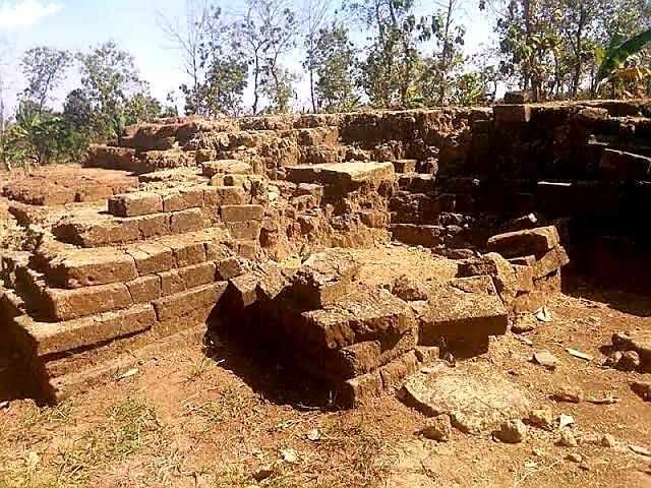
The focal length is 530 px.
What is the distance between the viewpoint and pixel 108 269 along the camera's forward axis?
4703mm

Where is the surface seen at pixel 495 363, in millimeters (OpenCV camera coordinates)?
(1479, 1038, 4637)

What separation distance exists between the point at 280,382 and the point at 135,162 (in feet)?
27.0

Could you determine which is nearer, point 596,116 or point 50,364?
point 50,364

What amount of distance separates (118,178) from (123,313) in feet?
19.6

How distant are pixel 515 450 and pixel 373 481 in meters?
0.98

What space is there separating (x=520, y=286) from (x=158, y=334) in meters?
3.68

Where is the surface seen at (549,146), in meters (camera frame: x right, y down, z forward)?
(3.38, -1.46, 8.05)

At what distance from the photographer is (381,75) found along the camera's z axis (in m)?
20.4

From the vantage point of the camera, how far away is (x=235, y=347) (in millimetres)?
5086

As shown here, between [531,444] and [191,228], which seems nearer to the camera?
[531,444]

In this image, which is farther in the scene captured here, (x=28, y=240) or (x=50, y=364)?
(x=28, y=240)

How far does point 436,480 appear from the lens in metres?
3.27

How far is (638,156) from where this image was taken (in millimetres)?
6785

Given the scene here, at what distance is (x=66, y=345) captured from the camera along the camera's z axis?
4.29m

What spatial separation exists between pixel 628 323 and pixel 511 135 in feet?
13.0

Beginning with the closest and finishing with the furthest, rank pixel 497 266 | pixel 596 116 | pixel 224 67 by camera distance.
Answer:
pixel 497 266, pixel 596 116, pixel 224 67

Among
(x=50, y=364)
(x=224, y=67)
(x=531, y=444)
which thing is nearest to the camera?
(x=531, y=444)

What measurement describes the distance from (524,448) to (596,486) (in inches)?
18.2

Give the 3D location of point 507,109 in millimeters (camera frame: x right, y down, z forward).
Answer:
(2866, -2127, 8430)

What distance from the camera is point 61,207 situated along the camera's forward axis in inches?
288

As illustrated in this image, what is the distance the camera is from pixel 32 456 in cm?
369

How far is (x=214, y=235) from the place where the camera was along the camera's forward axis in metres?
5.72
